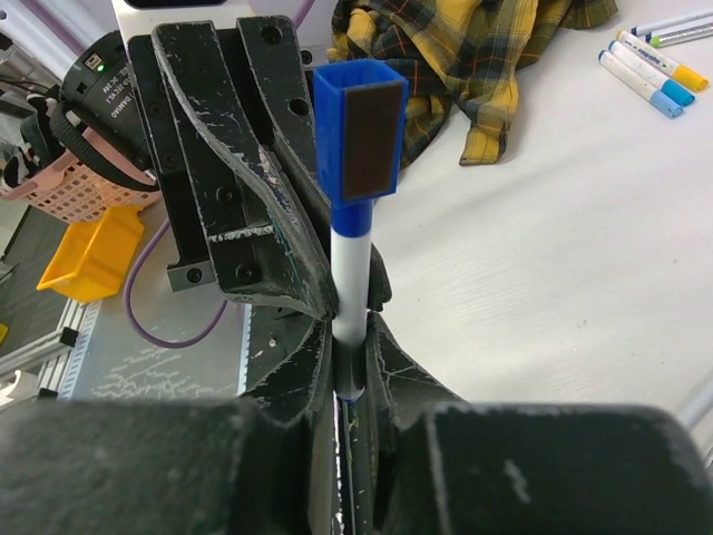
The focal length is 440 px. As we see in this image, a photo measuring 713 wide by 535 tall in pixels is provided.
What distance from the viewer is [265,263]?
157 millimetres

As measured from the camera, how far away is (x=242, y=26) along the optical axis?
15.4 centimetres

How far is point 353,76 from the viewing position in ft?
0.231

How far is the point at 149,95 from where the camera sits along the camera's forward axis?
156mm

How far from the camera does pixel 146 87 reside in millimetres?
155

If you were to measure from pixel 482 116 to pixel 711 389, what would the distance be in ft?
1.073

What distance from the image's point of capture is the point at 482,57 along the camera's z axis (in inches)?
19.91

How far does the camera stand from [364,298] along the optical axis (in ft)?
0.350

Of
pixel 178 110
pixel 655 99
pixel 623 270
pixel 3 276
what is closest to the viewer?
pixel 178 110

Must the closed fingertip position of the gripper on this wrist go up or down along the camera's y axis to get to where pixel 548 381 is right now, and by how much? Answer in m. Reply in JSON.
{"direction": "down", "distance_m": 0.070}

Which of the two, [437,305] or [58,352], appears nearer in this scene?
[437,305]

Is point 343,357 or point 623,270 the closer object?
point 343,357

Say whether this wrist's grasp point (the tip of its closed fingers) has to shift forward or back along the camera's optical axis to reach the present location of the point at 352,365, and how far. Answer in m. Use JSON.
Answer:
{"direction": "back", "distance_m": 0.029}

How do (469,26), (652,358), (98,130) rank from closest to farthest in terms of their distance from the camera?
(98,130), (652,358), (469,26)

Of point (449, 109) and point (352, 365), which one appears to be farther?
point (449, 109)

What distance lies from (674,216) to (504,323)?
161 mm

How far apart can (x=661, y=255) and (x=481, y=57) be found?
305 mm

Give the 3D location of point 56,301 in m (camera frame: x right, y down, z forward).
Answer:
(-1.994, 0.216, 2.861)

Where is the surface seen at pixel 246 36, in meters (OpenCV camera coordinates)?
(-0.039, -0.083, 0.154)

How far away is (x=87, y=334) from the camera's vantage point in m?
0.727

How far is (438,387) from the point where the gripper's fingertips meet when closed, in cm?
6.7

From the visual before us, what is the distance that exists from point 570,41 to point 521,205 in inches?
9.32

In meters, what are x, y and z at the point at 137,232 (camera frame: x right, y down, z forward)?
(-0.402, -0.067, 0.794)

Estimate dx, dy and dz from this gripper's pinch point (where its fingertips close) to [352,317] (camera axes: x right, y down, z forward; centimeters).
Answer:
(0.1, -0.5, -4.1)

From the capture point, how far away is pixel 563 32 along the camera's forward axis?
1.706 feet

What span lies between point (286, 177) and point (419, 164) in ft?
1.399

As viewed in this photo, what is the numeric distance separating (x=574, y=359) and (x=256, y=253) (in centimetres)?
27.9
